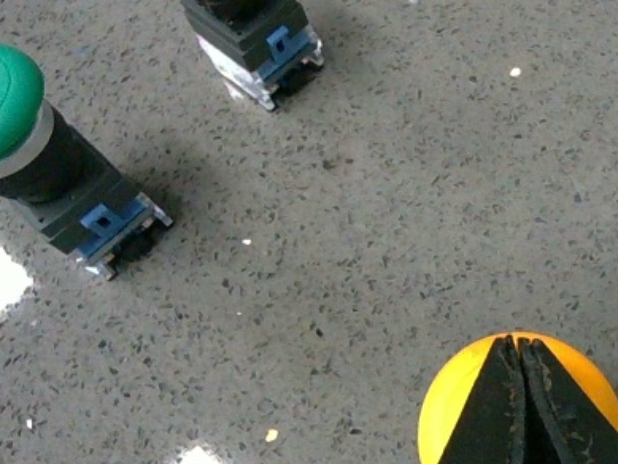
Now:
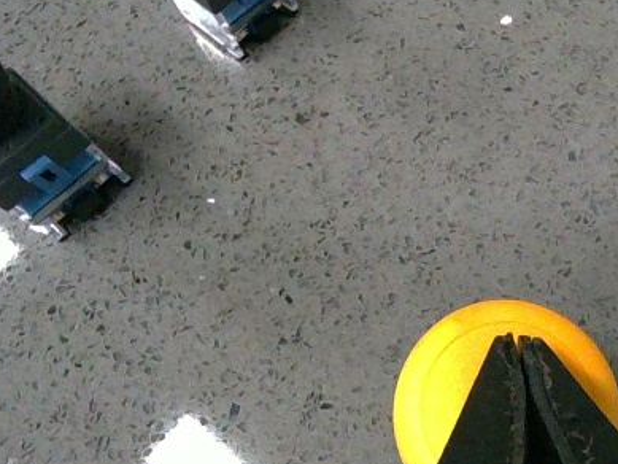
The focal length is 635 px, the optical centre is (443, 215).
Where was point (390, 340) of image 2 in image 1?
[412, 370]
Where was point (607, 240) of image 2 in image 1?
[611, 276]
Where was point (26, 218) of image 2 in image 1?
[81, 260]
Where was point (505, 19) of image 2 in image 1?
[514, 71]
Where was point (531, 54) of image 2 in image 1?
[538, 104]
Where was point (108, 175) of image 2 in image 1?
[154, 219]
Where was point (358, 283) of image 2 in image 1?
[382, 317]
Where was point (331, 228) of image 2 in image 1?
[357, 266]
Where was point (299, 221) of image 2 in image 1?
[327, 260]
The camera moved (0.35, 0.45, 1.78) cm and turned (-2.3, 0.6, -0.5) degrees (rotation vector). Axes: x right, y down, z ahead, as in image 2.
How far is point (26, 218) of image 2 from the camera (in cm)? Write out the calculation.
Same point in image 1: (81, 260)
Lens distortion: small
Without the rotation = (81, 260) rotated by (2.3, -0.6, 0.5) degrees = (73, 231)
Parallax in x = 73 - 26 = 47 px
Pixels from centre = 73 - 443 = -370 px
Depth = (focal length · move right - pixels from centre · move ahead) / parallax = (635 · 0.35 - (-370) · 1.78) / 47 = (222.25 - (-658.6)) / 47 = 880.85 / 47 = 18.7 cm
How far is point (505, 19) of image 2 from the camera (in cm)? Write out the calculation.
Same point in image 1: (514, 71)
Lens distortion: small
Without the rotation = (514, 71) rotated by (2.3, -0.6, 0.5) degrees = (509, 45)
Parallax in y = 45 - 19 = 26 px
Pixels from centre = 45 - 215 = -170 px
Depth = (focal length · move down - pixels from centre · move ahead) / parallax = (635 · 0.45 - (-170) · 1.78) / 26 = (285.75 - (-302.6)) / 26 = 588.35 / 26 = 22.6 cm
